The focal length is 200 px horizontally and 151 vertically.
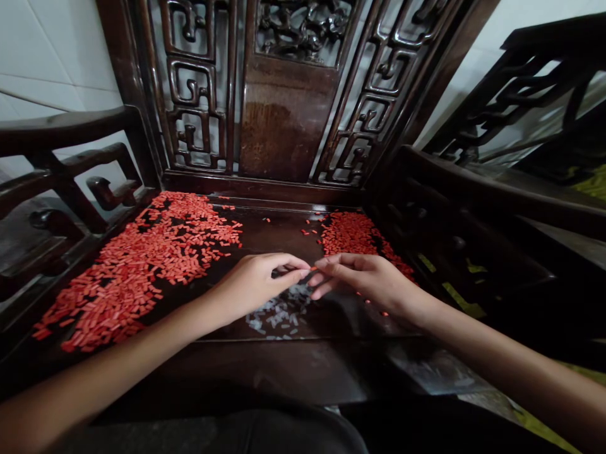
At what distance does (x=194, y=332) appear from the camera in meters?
0.180

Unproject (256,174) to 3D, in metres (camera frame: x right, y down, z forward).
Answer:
(-0.117, -0.172, 0.477)

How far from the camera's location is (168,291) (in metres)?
0.271

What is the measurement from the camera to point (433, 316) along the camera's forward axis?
0.665 feet

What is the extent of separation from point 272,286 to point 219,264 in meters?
0.149

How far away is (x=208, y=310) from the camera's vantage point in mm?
187

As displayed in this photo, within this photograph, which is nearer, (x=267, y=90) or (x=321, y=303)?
(x=321, y=303)

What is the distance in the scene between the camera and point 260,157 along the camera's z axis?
0.445 m

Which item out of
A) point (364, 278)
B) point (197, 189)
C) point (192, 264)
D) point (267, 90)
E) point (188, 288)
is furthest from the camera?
point (197, 189)

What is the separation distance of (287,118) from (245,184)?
212 millimetres

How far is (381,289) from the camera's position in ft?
0.740

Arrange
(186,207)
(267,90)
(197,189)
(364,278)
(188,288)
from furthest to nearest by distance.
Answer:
1. (197,189)
2. (186,207)
3. (267,90)
4. (188,288)
5. (364,278)

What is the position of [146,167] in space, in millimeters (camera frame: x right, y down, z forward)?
(-348, -176, 396)

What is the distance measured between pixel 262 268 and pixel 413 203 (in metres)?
0.374

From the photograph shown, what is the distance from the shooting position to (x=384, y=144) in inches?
18.77

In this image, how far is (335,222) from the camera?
51.9 cm

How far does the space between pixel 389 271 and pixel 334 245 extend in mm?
201

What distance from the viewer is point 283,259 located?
0.829ft

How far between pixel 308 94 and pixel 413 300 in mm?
467

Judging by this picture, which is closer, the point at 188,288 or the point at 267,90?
the point at 188,288

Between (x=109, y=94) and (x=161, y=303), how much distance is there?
567 millimetres

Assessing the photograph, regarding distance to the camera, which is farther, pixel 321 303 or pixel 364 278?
pixel 321 303

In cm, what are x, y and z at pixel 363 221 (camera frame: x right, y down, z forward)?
(15.5, -1.8, 54.3)
